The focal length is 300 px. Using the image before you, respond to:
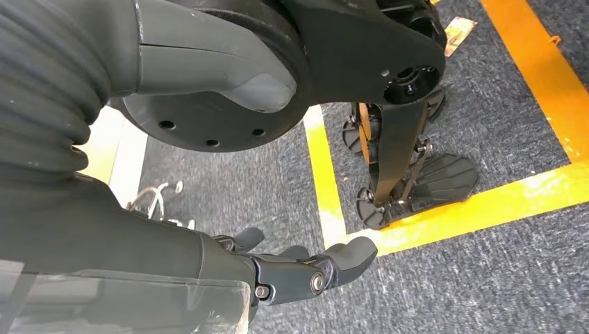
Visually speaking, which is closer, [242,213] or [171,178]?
[242,213]

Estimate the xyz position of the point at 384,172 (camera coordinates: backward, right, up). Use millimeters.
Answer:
(-477, 145, -2)

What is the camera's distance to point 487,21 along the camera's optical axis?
0.70 m

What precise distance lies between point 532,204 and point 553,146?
116 mm

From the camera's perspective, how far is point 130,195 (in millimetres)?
1625

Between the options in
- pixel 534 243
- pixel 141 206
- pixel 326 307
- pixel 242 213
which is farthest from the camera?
pixel 141 206

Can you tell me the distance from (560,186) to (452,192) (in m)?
0.17

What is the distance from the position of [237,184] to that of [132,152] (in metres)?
0.98

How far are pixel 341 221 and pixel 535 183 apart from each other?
41.7 centimetres

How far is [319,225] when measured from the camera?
0.83 m

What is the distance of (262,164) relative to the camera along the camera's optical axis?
1075mm

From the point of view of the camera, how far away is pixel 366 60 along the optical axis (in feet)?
0.79

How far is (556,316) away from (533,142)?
0.30 meters

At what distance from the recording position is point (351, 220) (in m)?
0.77

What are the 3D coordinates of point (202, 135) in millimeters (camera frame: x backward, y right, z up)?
(-211, -64, 25)

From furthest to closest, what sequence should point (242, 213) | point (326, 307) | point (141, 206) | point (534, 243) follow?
point (141, 206) > point (242, 213) > point (326, 307) > point (534, 243)

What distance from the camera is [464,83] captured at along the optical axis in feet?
2.26

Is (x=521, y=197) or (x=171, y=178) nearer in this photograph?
(x=521, y=197)

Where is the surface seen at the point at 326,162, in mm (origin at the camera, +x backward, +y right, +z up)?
(-884, 99, 25)

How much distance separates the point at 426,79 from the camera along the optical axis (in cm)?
29.0

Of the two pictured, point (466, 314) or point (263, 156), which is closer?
point (466, 314)

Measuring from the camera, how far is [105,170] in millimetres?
1654

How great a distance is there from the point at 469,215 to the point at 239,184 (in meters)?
0.77
